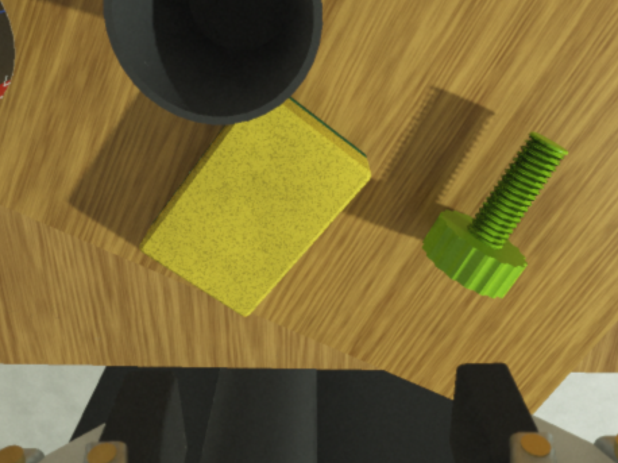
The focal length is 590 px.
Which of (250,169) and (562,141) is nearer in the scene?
(250,169)

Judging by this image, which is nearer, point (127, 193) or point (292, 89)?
point (292, 89)

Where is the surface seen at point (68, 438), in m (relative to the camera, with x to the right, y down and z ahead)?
(-0.622, 0.533, 1.540)

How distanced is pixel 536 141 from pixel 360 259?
0.109 m

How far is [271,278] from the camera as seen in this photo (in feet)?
0.983

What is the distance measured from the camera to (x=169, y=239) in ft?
0.953

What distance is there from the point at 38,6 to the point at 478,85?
0.682 feet

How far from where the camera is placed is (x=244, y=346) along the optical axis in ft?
1.159

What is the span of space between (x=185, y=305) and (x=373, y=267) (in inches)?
4.30

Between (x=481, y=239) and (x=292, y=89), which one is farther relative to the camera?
(x=481, y=239)

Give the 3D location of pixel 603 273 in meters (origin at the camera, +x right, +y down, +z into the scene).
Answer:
(0.163, 0.023, 0.329)

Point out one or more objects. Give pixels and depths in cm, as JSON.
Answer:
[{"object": "bolt", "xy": [485, 238], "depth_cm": 28.5}, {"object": "sponge", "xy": [255, 204], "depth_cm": 28.2}, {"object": "cup", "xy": [213, 34], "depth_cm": 27.0}]

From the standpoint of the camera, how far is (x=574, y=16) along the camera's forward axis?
0.270m

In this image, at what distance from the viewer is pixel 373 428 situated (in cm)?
72.5

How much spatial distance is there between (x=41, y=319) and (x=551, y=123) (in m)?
0.299

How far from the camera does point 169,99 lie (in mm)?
211

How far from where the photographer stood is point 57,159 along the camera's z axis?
0.991ft

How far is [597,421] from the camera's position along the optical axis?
59.09 inches
